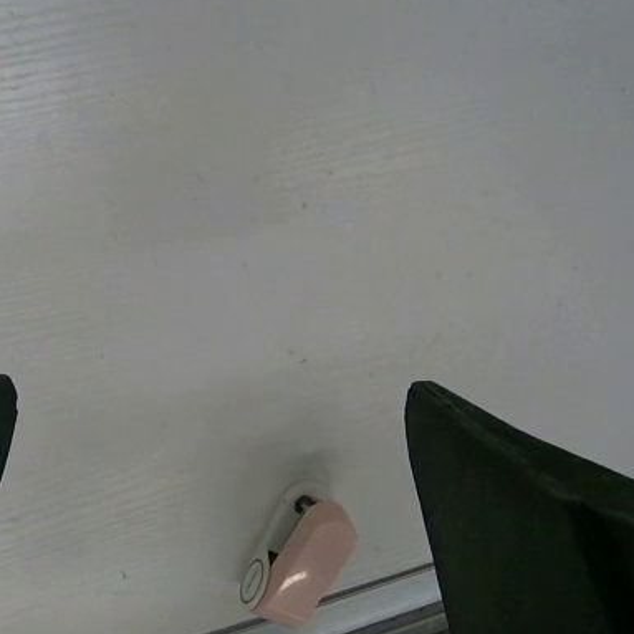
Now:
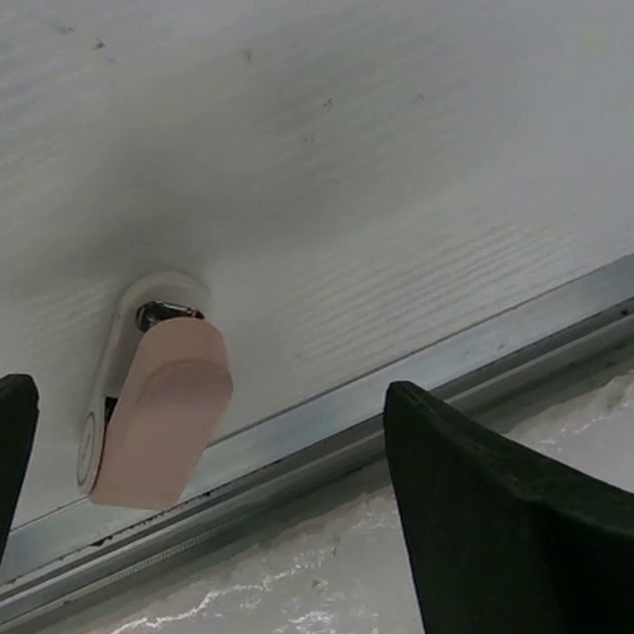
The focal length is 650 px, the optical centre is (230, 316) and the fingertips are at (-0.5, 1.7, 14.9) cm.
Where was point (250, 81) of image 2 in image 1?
[371, 386]
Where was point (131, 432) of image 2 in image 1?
[295, 564]
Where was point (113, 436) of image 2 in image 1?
[278, 571]
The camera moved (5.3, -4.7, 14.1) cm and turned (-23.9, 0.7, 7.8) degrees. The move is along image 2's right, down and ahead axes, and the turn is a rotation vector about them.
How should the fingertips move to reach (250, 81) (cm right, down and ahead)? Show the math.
Same point in image 1: (371, 386)
Lens distortion: small
Without the rotation = (371, 386) rotated by (23.9, -0.7, -7.8) degrees = (359, 88)
Parallax in x = 359 - 250 = 109 px
Pixels from centre = 359 - 230 = 129 px
Depth = (focal length * move right - pixels from centre * move ahead) / parallax = (650 * 5.3 - 129 * 14.1) / 109 = (3445 - 1818.9) / 109 = 1626.1 / 109 = 14.9 cm
Right of the camera = (x - centre x) * depth / focal length = (250 - 230) * 14.9 / 650 = 0.5 cm
Down from the camera = (y - centre y) * depth / focal length = (81 - 316) * 14.9 / 650 = -5.4 cm
Offset = (right, down, depth) - fingertips = (0.5, -5.4, 14.9) - (-0.5, 1.7, 14.9) = (1.0, -7.1, 0.0) cm
Would closing now pinch that exact spot? no
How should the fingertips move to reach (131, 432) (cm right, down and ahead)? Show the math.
Same point in image 1: (295, 564)
Lens distortion: small
Without the rotation = (295, 564) rotated by (23.9, -0.7, -7.8) degrees = (296, 273)
Parallax in x = 296 - 131 = 165 px
Pixels from centre = 296 - 230 = 66 px
Depth = (focal length * move right - pixels from centre * move ahead) / parallax = (650 * 5.3 - 66 * 14.1) / 165 = (3445 - 930.6) / 165 = 2514.4 / 165 = 15.2 cm
Right of the camera = (x - centre x) * depth / focal length = (131 - 230) * 15.2 / 650 = -2.3 cm
Down from the camera = (y - centre y) * depth / focal length = (432 - 316) * 15.2 / 650 = 2.7 cm
Offset = (right, down, depth) - fingertips = (-2.3, 2.7, 15.2) - (-0.5, 1.7, 14.9) = (-1.8, 1.0, 0.3) cm
Would closing now pinch that exact spot? yes
